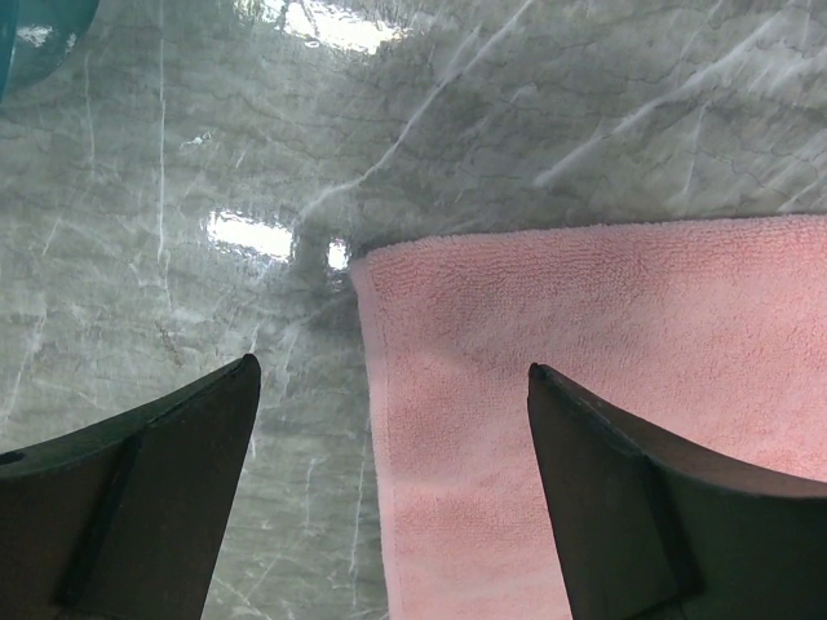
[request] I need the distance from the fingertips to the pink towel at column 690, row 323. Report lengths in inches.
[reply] about 4.5 inches
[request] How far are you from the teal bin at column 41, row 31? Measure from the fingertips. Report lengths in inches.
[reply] about 5.5 inches
